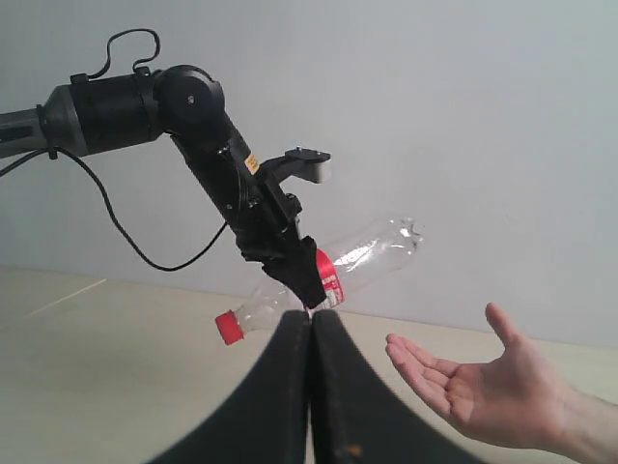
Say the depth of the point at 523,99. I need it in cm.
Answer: 61.8 centimeters
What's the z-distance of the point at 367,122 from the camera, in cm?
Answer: 71.7 centimeters
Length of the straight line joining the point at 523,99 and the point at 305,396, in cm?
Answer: 62.3 centimeters
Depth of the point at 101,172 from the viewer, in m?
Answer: 1.008 meters
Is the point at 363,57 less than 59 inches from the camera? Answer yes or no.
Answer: yes
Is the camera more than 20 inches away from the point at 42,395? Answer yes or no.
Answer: yes
